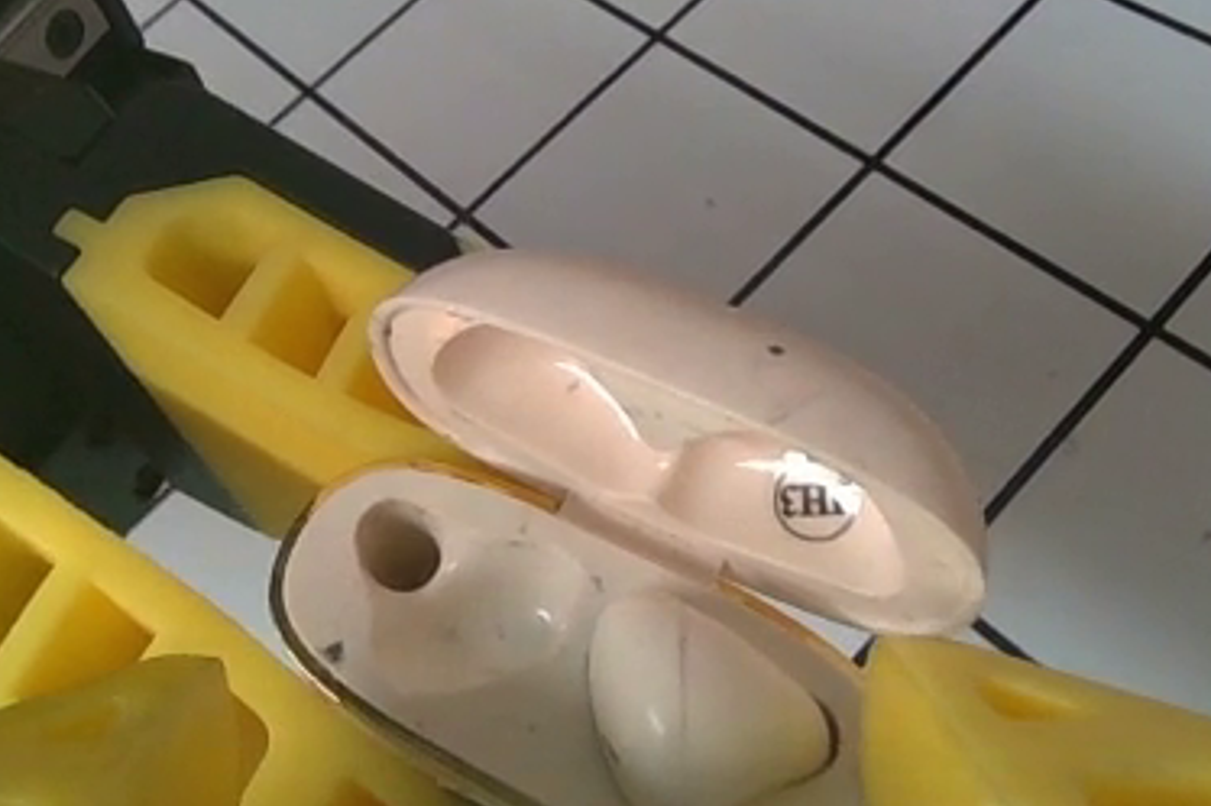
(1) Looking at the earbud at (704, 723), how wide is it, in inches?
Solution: Around 0.6 in, I'd say.
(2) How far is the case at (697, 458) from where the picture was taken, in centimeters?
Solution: It's 10.8 cm away.
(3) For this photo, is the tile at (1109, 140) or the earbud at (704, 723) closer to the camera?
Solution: The earbud, it seems.
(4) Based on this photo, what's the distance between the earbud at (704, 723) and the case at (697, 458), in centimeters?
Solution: About 2.2 cm, straight-line.
